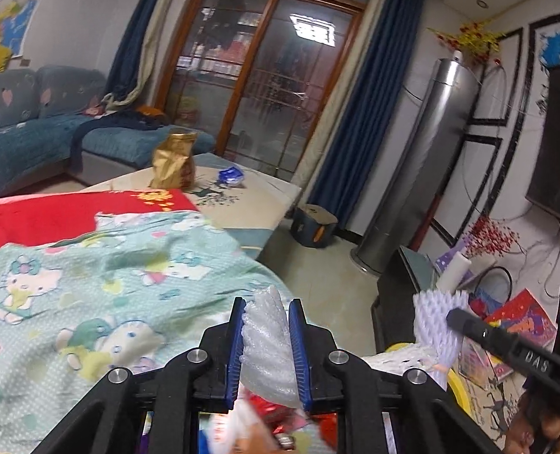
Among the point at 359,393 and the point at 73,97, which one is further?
the point at 73,97

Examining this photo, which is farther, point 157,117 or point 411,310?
point 157,117

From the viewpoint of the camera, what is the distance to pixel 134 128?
5.413 feet

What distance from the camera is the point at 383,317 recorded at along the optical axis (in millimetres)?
1205

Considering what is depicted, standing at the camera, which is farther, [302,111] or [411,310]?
[302,111]

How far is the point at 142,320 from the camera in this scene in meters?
0.24

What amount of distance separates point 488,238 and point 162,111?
2891mm

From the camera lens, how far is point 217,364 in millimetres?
71

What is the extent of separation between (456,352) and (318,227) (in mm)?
1686

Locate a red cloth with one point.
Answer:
[36, 219]

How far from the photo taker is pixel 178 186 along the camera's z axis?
995mm

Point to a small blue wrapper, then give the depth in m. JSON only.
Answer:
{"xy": [231, 175], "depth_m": 1.273}

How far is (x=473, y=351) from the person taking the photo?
0.62m

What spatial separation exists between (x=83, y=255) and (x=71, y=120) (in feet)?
6.89

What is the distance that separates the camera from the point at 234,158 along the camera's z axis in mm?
2515

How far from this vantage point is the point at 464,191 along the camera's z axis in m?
1.45

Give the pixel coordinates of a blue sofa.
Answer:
(6, 143)

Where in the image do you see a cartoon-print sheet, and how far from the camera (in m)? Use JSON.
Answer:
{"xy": [57, 295], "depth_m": 0.227}

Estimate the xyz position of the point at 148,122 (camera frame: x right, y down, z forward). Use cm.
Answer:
(-108.4, -89.7, 185.1)

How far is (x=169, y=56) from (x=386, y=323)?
9.493ft

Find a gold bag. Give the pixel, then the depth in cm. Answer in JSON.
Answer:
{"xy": [174, 162], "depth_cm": 92.2}

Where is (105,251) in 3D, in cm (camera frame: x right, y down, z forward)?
(-24.5, 3.1, 30.6)

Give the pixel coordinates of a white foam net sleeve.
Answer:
[435, 325]
